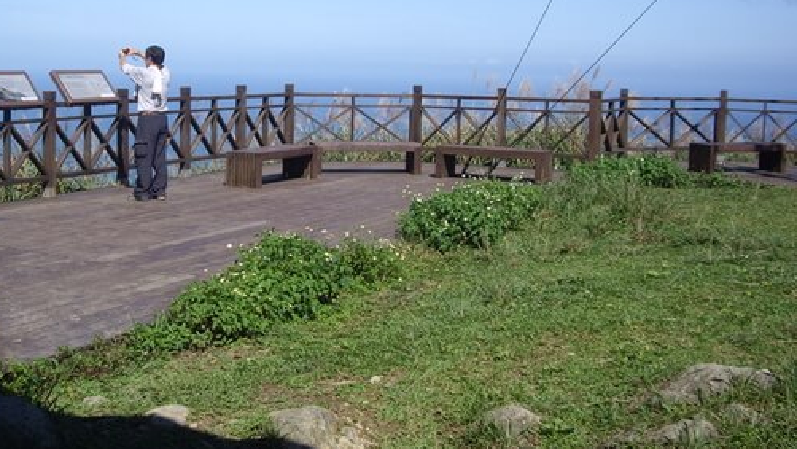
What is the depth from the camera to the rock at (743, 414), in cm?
421.1
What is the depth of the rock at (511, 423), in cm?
454.3
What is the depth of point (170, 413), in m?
4.785
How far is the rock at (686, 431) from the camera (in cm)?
412.1
